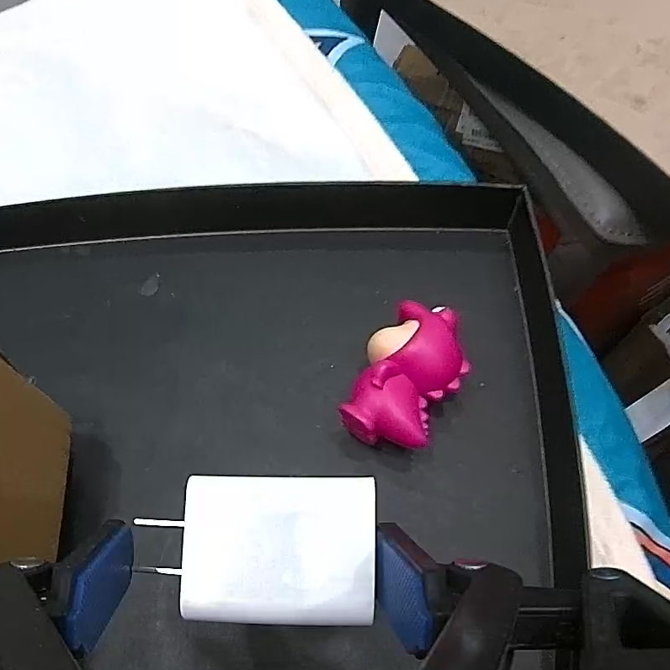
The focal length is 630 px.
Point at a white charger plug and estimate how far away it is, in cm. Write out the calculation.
Location: (281, 560)
Endpoints: (276, 624), (278, 476)
Size in pixels = sqrt((278 - 276)^2 + (624 - 476)^2) = 148 px
Actual size ≈ 3.2 cm
Distance = focal length * actual size / size in pixels = 630 * 3.2 / 148 = 13.6 cm
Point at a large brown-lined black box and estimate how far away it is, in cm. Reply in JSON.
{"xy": [621, 47], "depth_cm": 41.3}
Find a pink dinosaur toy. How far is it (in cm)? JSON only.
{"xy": [398, 383], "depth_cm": 25.4}
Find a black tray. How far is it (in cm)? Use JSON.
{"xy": [199, 350], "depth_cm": 30.5}
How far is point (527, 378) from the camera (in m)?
0.28
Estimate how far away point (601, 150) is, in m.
0.33
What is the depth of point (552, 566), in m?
0.24
